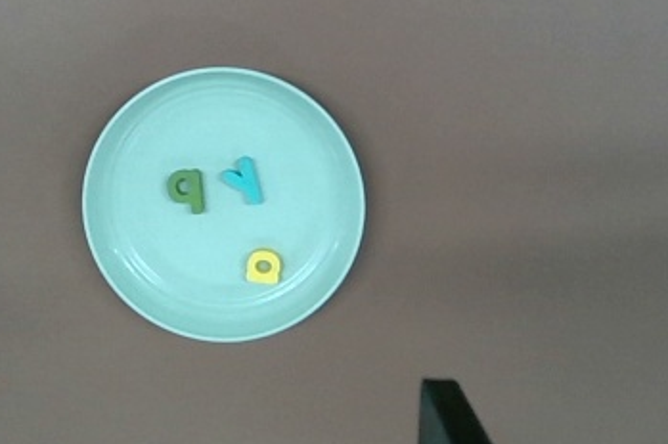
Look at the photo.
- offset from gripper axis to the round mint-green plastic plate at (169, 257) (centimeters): 5.1 left, then 8.2 down
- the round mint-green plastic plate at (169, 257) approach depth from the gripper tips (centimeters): 38.0
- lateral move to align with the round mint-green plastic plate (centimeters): 5.1 left
